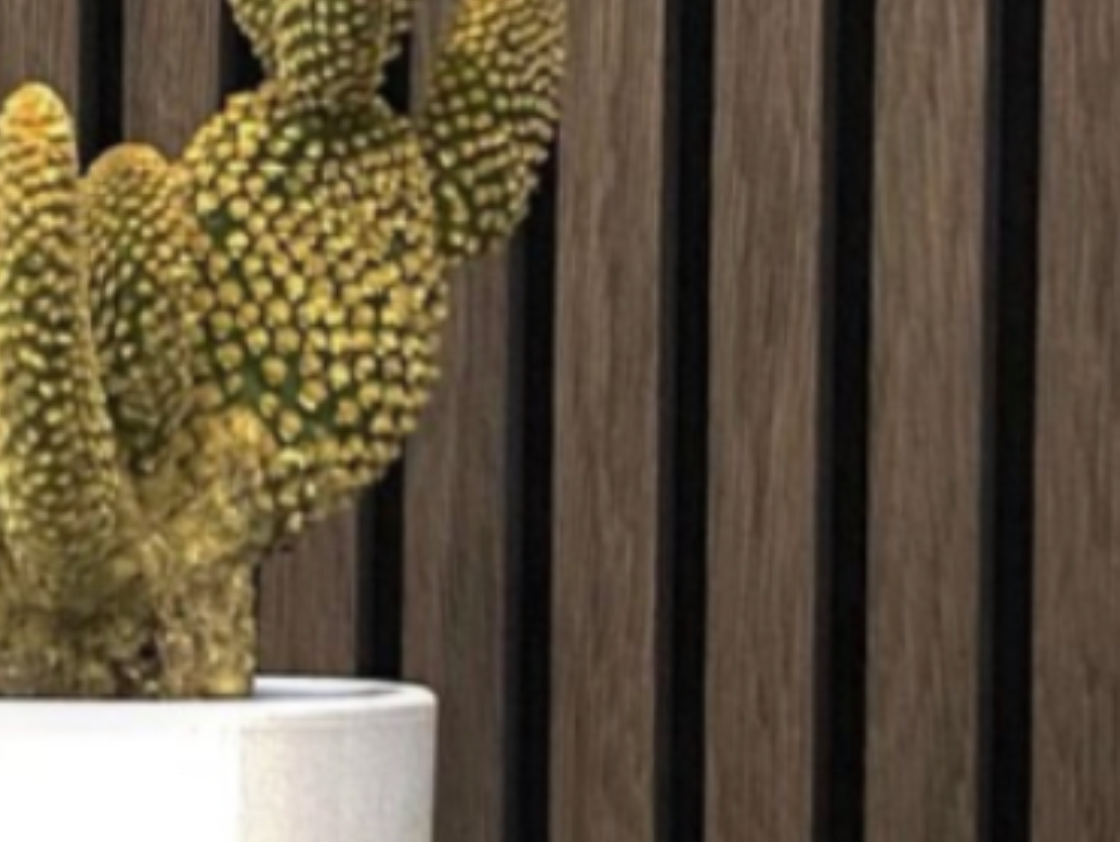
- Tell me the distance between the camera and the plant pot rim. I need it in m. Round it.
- Roughly 1.3 m.
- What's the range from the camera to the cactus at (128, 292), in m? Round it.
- It's roughly 1.3 m from the lens.
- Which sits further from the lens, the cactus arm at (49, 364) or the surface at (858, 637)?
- The surface at (858, 637) is deeper.
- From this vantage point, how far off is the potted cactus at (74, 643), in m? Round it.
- It's roughly 1.4 m from the lens.
